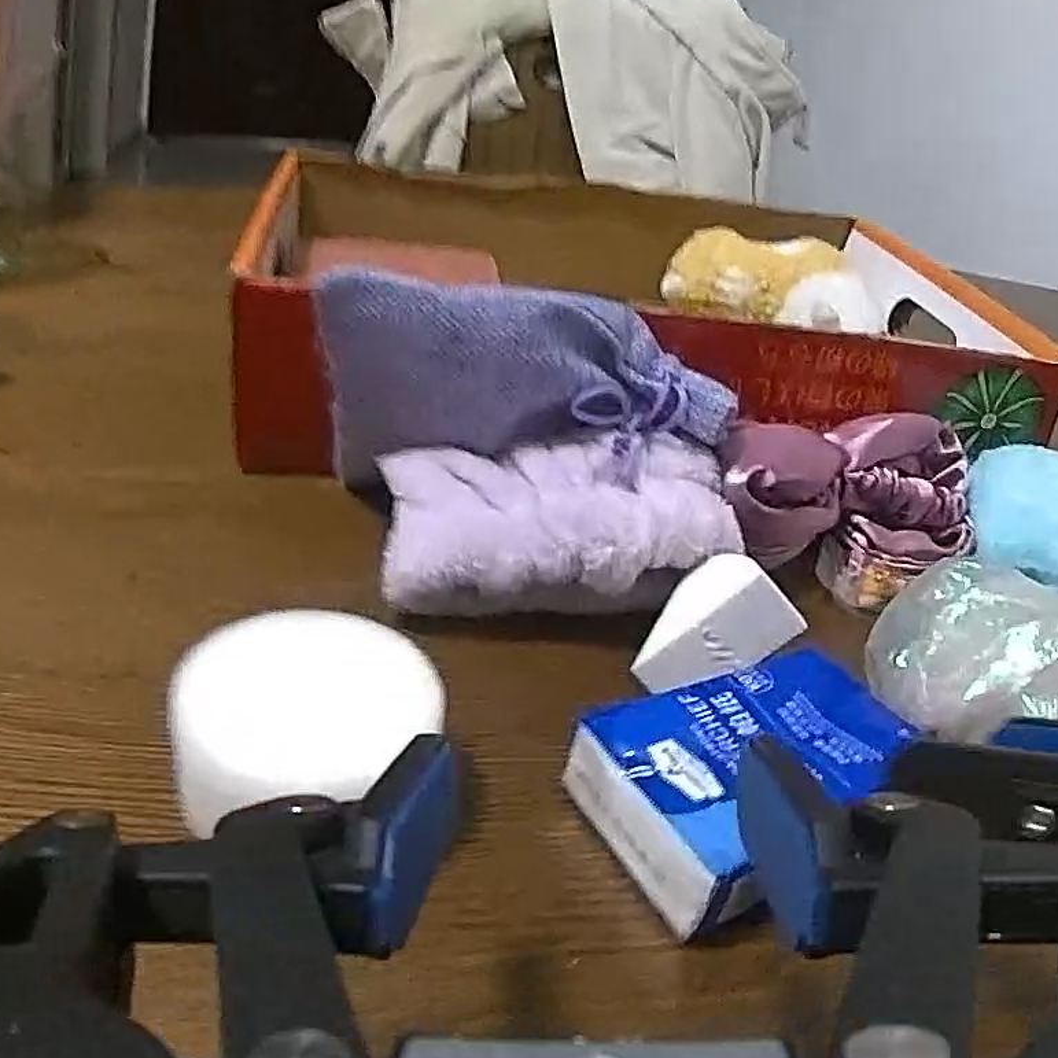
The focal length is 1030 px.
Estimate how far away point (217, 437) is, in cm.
36.1
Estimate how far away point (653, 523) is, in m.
0.280
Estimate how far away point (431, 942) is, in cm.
19.2
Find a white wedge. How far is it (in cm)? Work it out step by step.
Position in the image: (723, 620)
Edges: (634, 678), (776, 584)
Size in pixels = sqrt((776 - 634)**2 + (678 - 584)**2) = 170 px
Actual size ~ 4.4 cm
Depth = focal length * actual size / size in pixels = 1030 * 4.4 / 170 = 26.7 cm
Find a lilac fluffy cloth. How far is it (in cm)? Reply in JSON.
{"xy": [549, 531], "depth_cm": 27.6}
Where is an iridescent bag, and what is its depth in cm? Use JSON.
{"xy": [995, 647], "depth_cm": 23.3}
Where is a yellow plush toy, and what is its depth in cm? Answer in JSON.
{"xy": [749, 268], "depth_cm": 52.1}
